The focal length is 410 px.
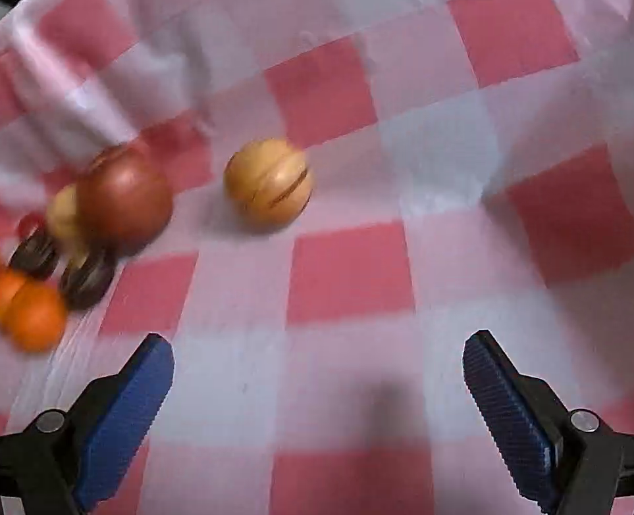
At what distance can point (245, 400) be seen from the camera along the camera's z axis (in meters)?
0.154

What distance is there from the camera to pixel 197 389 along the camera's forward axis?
0.163 metres

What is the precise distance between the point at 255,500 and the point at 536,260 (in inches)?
5.84

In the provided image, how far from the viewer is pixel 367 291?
0.175 meters

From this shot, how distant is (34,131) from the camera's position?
0.240 meters

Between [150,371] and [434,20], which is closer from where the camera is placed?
[150,371]

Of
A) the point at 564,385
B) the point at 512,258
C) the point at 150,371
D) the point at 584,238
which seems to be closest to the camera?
the point at 150,371

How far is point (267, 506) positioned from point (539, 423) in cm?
9.8

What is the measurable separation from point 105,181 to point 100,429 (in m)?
0.170

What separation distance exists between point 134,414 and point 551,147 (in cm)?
18.5

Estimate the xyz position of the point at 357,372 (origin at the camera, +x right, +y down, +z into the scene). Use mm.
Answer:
(15, 44, 151)

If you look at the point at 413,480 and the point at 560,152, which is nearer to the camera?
the point at 413,480

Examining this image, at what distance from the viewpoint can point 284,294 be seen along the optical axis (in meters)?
0.186

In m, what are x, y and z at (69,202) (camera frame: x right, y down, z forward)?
(-0.167, -0.034, 0.234)

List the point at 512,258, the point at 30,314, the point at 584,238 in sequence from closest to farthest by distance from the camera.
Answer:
the point at 584,238 → the point at 512,258 → the point at 30,314

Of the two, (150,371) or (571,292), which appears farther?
(571,292)

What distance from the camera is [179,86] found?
0.726ft

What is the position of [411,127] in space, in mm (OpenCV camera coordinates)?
(49, -67, 198)

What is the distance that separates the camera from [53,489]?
51 mm

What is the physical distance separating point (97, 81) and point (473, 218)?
0.779 feet

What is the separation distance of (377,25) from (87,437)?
0.213 m

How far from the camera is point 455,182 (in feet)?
0.632

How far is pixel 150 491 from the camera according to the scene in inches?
5.29
